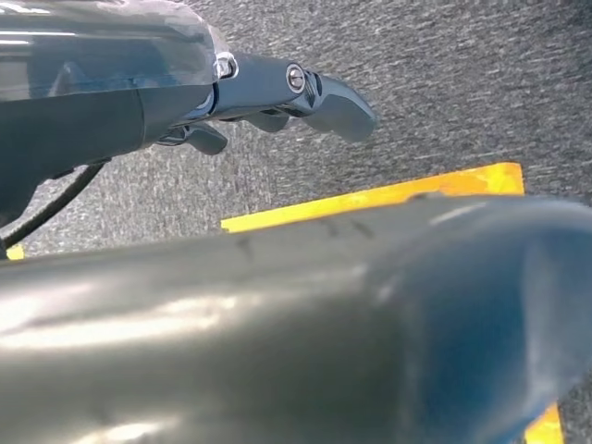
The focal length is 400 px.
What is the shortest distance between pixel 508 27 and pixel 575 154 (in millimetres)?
70

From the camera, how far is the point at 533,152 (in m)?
0.199

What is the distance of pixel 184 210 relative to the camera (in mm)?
290

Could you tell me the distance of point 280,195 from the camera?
10.10 inches

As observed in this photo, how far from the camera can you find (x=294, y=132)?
0.250 m

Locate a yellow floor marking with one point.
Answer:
[398, 200]

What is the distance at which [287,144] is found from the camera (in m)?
0.253

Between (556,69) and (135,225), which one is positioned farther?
(135,225)

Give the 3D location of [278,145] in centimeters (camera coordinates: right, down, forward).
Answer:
(-1.1, -4.9, 25.5)

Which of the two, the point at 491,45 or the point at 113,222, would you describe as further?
the point at 113,222

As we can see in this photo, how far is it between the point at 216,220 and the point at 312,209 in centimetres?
7.2

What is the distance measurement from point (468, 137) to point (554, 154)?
39 millimetres

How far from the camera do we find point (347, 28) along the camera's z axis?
232 mm

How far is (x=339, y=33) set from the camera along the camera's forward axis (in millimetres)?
234

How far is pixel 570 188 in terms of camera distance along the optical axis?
193 millimetres

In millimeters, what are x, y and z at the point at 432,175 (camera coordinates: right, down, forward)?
(73, -25, 218)

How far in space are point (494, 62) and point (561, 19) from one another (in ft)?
0.101
